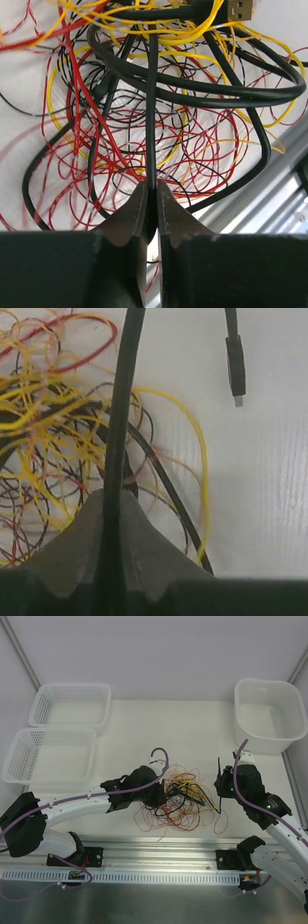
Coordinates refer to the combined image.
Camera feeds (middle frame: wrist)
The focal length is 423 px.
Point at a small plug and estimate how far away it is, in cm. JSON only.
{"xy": [236, 380], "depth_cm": 29.1}
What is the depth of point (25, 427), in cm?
29.9
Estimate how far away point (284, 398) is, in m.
0.294
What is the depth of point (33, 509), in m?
0.326
